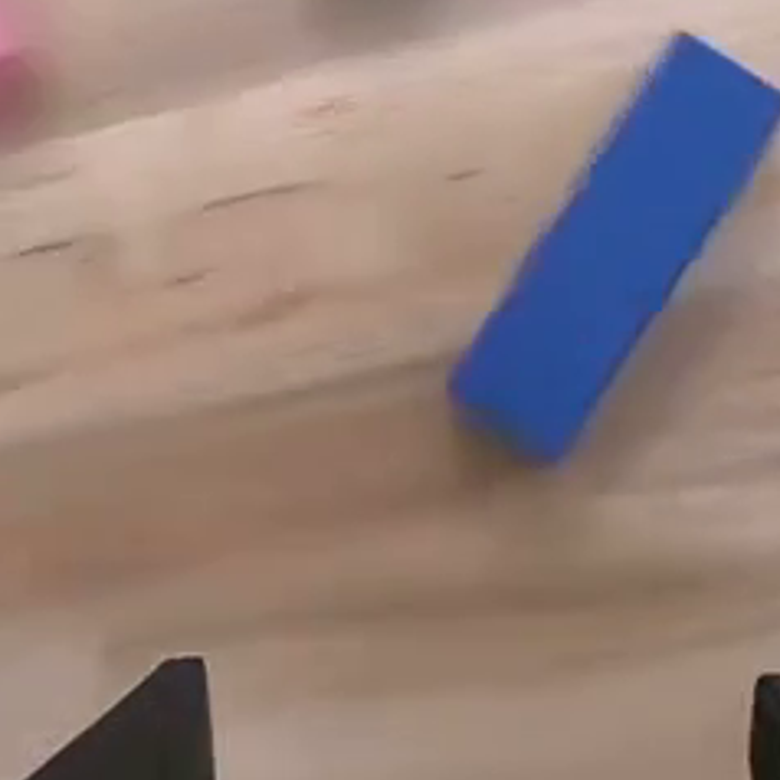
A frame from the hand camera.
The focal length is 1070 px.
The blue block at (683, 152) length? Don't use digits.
eight centimetres

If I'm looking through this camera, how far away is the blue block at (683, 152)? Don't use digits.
nineteen centimetres

